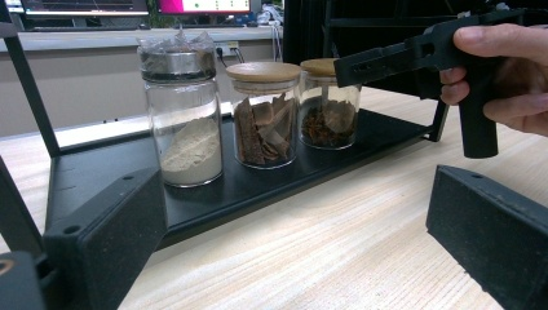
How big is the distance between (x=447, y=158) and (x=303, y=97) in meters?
0.171

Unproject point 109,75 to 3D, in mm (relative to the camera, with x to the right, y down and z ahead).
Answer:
(-827, -401, 1399)

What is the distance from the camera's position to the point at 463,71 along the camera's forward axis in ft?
0.694

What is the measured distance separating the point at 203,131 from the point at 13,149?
289mm

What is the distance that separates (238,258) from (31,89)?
25.5cm

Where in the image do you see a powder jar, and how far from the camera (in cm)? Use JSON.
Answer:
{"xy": [184, 116], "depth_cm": 20.7}

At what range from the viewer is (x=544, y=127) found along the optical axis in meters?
0.200

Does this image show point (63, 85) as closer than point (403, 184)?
No

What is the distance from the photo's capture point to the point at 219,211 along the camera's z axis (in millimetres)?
200

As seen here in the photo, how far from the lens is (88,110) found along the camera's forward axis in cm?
139.9

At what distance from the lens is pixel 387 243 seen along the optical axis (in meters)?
0.187

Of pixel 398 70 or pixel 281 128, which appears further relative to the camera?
pixel 281 128

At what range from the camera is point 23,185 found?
10.31 inches

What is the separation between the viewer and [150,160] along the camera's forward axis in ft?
0.921

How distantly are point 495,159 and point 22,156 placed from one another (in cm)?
52.6

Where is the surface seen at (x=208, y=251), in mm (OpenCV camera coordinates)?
(-43, 63, 183)

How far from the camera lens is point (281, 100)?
241 millimetres

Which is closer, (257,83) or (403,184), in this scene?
(257,83)
